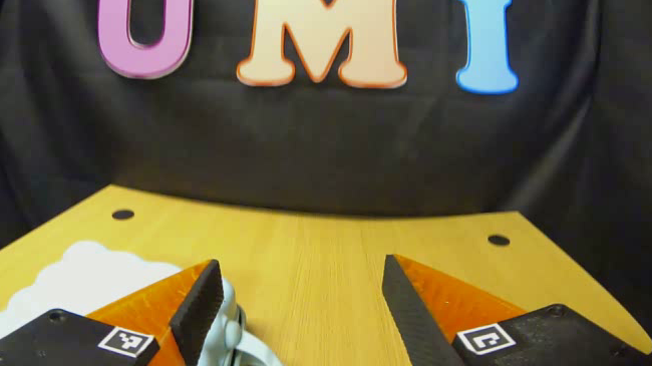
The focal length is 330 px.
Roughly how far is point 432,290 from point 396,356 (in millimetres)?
319

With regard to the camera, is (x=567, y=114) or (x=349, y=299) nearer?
(x=349, y=299)

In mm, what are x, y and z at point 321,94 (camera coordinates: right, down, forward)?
(-8, -197, 611)

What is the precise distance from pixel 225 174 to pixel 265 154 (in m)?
0.112

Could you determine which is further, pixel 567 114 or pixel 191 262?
pixel 567 114

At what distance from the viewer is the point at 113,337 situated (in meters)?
0.070

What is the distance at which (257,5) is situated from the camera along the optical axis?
1.717 ft

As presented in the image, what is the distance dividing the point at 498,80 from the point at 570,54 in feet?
0.813

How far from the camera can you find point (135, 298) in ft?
0.343

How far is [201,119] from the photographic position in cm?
63.1

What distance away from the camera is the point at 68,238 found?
47.9cm

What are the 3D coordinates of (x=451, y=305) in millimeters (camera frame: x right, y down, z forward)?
(47, 55, 108)

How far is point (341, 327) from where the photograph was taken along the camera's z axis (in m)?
0.409

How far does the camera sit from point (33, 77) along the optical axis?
0.558 metres

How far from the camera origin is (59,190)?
2.365 feet

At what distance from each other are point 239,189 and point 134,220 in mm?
251

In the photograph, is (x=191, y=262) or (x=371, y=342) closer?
(x=371, y=342)

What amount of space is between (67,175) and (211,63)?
1.933 ft

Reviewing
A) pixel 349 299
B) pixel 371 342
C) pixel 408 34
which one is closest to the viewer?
pixel 371 342

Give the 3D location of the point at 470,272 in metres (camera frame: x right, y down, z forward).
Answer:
(0.261, 0.194, 0.525)

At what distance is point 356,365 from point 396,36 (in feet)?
2.106

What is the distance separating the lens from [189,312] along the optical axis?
0.341 ft

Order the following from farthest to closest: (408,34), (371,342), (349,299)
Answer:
(408,34)
(349,299)
(371,342)
